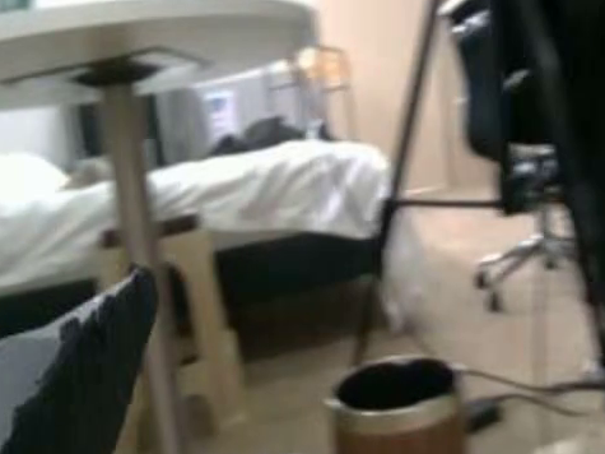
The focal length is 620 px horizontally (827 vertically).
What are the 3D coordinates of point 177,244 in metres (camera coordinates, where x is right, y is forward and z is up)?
(-0.333, 1.714, -0.037)

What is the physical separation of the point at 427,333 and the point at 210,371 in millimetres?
738

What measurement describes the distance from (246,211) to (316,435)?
2.427ft

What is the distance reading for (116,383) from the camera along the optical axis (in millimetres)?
107

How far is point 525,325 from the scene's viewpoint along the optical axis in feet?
6.341

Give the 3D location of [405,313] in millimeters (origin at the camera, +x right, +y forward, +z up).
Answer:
(340, 2009, -212)

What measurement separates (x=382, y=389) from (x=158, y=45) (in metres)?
0.521

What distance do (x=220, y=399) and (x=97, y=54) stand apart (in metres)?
0.932

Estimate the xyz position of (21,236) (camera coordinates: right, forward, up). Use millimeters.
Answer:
(-918, 2126, -28)

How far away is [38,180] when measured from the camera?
7.180 feet

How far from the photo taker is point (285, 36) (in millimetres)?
1047

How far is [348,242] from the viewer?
2140 mm

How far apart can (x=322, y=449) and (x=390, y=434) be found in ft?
2.157

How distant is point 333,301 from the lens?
230.8 centimetres

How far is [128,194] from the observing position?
107.8cm

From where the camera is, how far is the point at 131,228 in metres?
1.086

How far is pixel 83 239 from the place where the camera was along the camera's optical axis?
2.126 metres
